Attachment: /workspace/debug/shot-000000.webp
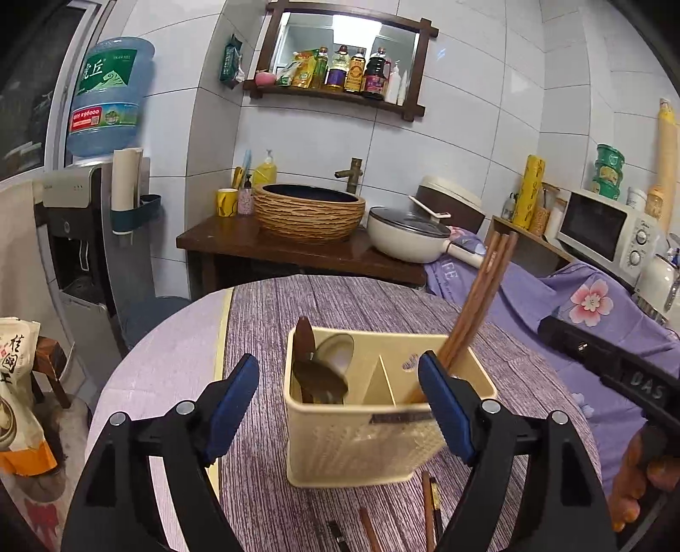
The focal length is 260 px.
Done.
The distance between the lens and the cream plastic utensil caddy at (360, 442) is 15 cm.
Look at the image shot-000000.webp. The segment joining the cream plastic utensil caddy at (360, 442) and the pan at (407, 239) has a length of 66 cm.
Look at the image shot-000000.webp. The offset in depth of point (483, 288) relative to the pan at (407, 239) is -55 cm.
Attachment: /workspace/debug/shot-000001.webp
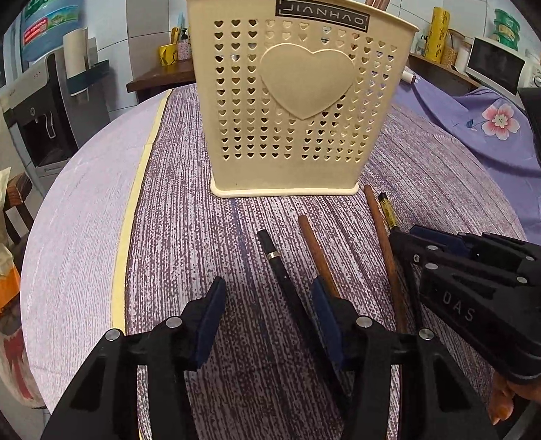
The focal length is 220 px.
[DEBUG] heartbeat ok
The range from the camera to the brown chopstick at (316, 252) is 14 cm.
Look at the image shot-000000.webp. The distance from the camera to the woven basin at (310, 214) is 71 cm.
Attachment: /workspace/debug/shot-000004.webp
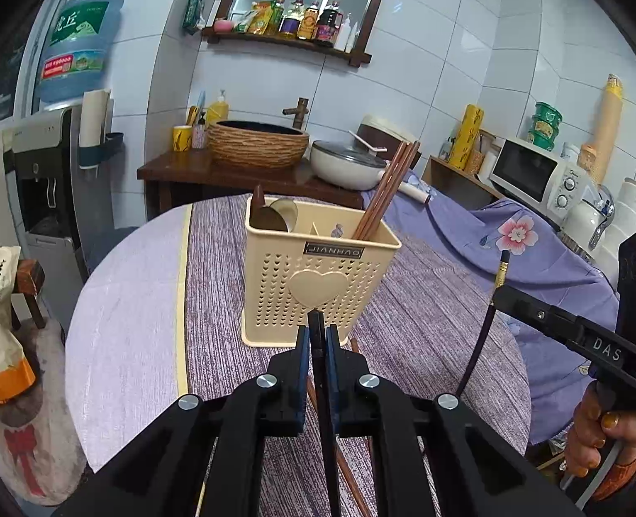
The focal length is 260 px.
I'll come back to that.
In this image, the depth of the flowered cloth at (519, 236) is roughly 66 cm.
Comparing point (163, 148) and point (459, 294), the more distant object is point (163, 148).
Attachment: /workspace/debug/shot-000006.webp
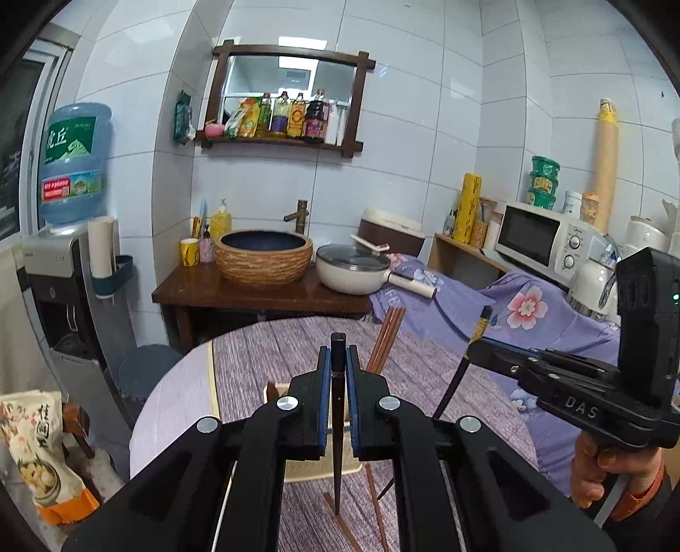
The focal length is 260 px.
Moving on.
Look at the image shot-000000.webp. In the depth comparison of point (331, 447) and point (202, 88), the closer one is point (331, 447).
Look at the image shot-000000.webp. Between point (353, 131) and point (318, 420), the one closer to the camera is point (318, 420).
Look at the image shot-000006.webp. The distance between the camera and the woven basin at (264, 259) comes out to 81 cm.
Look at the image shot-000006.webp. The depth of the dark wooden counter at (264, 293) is 86 cm.
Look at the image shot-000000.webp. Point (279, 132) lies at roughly 96 cm from the camera.
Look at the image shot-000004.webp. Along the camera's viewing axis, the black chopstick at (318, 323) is 12 cm out.
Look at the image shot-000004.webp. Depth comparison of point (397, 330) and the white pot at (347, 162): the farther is the white pot at (347, 162).
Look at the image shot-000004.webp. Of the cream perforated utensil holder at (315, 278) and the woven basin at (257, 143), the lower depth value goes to the cream perforated utensil holder.
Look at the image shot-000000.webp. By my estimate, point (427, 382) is 10 cm from the camera.
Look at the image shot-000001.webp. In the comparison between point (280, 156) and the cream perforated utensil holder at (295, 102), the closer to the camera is the cream perforated utensil holder at (295, 102).
